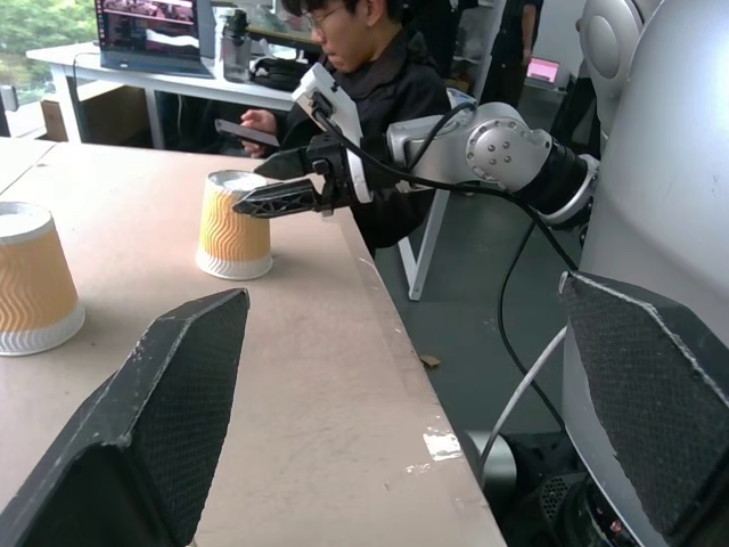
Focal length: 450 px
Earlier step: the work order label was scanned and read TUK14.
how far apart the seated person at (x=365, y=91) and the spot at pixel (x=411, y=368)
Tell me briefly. Best guess: 0.708 m.
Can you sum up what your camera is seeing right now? A robot arm's gripper is reaching toward one of two upside-down paper cups on a table, with a person holding a phone sitting behind it.
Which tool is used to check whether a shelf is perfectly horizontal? A spirit level
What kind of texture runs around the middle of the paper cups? Wavy ridges
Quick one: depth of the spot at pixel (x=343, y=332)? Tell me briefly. Estimated at 0.382 m.
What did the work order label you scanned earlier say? TUK14
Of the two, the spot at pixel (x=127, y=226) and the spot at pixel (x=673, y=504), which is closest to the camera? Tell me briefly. The spot at pixel (x=673, y=504) sits closer.
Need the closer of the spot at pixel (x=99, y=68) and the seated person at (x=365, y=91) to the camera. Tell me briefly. The seated person at (x=365, y=91) is in front.
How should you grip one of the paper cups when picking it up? Close the gripper gently around its sides so the paper doesn't get crushed.
